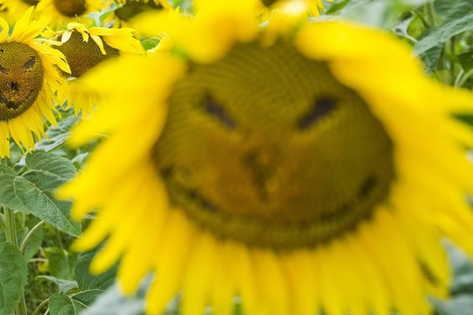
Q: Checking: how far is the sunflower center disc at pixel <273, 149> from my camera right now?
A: about 685 millimetres
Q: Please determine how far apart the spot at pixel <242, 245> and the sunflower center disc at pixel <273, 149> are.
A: about 73 millimetres
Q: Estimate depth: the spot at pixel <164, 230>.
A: about 708 millimetres
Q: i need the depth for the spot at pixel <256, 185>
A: about 691 millimetres
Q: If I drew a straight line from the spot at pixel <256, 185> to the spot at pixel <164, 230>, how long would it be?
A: about 73 millimetres
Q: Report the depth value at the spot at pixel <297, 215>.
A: about 699 millimetres
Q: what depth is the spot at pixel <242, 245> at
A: about 708 millimetres
